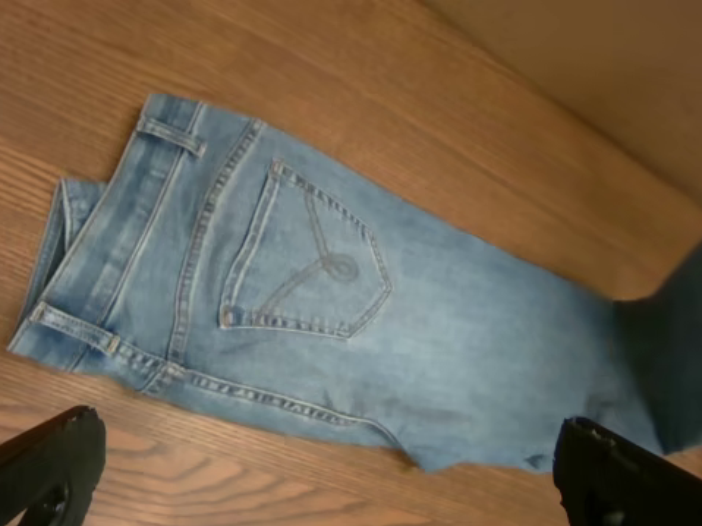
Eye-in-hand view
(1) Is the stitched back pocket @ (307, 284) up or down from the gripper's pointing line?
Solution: down
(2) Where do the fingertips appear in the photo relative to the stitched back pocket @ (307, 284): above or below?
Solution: below
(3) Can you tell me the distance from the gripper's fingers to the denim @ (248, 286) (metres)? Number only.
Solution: 0.31
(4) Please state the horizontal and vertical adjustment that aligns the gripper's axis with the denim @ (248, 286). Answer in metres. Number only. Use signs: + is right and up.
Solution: (-0.07, -0.12)
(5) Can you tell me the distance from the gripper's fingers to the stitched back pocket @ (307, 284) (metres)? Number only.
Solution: 0.33
